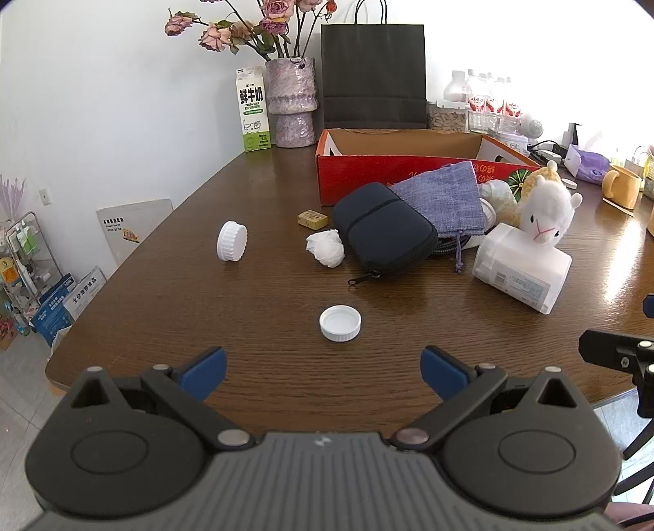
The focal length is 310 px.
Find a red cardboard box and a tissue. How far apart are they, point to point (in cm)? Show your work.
Red cardboard box: at (352, 159), depth ≈ 36.1 cm
Tissue: at (325, 246), depth ≈ 28.7 cm
Offset across the image ≈ 12.1 cm
Depth offset = 36.1 - 28.7 = 7.4 cm
Total distance = √(offset across the image² + depth offset²) = √(12.1² + 7.4²) = 14.2 cm
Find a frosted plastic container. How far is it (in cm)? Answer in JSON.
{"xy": [525, 270], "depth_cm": 21.9}
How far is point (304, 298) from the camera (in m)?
0.262
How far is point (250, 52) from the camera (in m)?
0.681
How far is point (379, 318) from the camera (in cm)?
23.7
